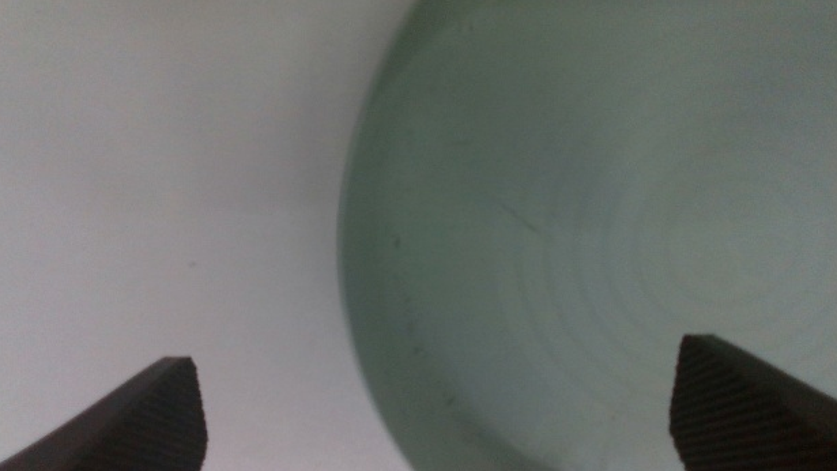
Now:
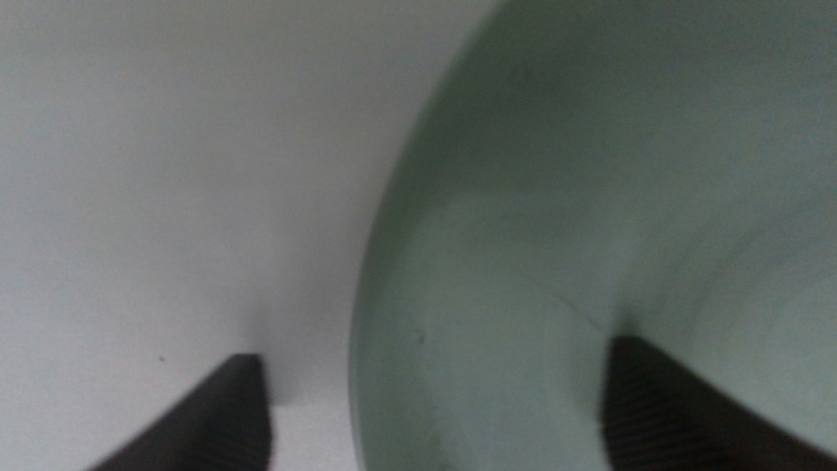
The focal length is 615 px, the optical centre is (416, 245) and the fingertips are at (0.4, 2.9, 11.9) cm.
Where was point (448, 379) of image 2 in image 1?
[420, 276]
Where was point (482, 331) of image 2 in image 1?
[446, 236]
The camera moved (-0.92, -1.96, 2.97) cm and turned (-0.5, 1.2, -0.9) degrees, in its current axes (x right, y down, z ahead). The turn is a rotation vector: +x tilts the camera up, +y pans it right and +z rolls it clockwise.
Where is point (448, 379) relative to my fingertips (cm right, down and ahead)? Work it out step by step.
Match in image 1: (420, 276)
Lens distortion: small
Without the rotation = (420, 276) rotated by (0.5, -1.2, 0.9) degrees = (407, 271)
Shift in y = 271 - 379 = -108 px
Pixels from centre = 271 - 245 = 26 px
Depth = (focal length * move down - pixels from centre * move ahead) / shift = (615 * (-1.96) - 26 * 2.97) / (-108) = (-1205.4 - 77.22) / (-108) = -1282.62 / (-108) = 11.9 cm
Right of the camera = (x - centre x) * depth / focal length = (448 - 416) * 11.9 / 615 = 0.6 cm
Down from the camera = (y - centre y) * depth / focal length = (379 - 245) * 11.9 / 615 = 2.6 cm
Offset = (right, down, depth) - fingertips = (0.6, 2.6, 11.9) - (0.4, 2.9, 11.9) = (0.2, -0.3, 0.0) cm
Between the fingers? yes
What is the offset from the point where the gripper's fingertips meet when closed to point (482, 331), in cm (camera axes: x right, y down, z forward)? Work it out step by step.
Match in image 1: (446, 236)
Lens distortion: small
Without the rotation = (446, 236) rotated by (0.5, -1.2, 0.9) degrees = (433, 231)
Shift in y = 231 - 331 = -100 px
Pixels from centre = 231 - 245 = -14 px
Depth = (focal length * move down - pixels from centre * move ahead) / shift = (615 * (-1.96) - (-14) * 2.97) / (-100) = (-1205.4 - (-41.58)) / (-100) = -1163.82 / (-100) = 11.6 cm
Right of the camera = (x - centre x) * depth / focal length = (482 - 416) * 11.6 / 615 = 1.2 cm
Down from the camera = (y - centre y) * depth / focal length = (331 - 245) * 11.6 / 615 = 1.6 cm
Offset = (right, down, depth) - fingertips = (1.2, 1.6, 11.6) - (0.4, 2.9, 11.9) = (0.8, -1.3, -0.3) cm
Between the fingers? maybe
